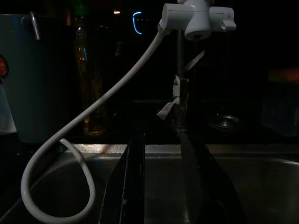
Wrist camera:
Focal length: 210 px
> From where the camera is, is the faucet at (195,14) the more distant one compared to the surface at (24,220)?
No
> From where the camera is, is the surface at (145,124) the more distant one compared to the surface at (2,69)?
Yes
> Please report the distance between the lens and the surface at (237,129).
About 43.9 cm
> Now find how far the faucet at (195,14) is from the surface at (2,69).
About 33.5 cm
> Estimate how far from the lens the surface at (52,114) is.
About 40.7 cm
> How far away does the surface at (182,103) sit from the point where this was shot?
About 40.8 cm
